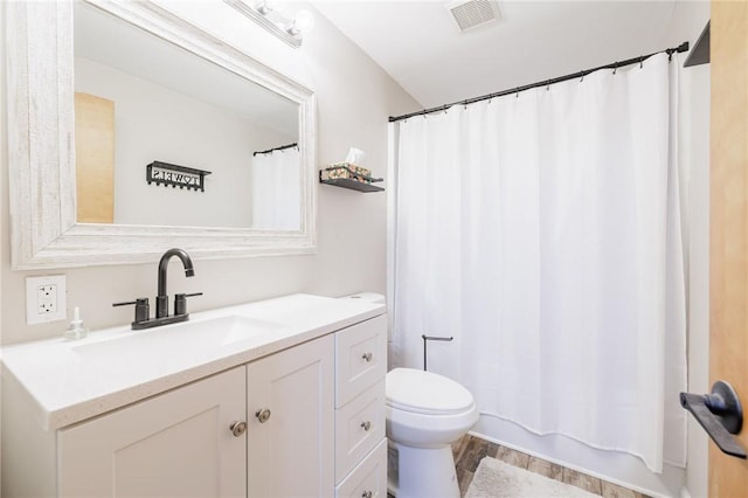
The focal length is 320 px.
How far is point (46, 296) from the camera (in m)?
0.850
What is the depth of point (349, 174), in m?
1.667
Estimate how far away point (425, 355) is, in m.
2.076
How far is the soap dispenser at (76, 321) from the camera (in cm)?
86.4
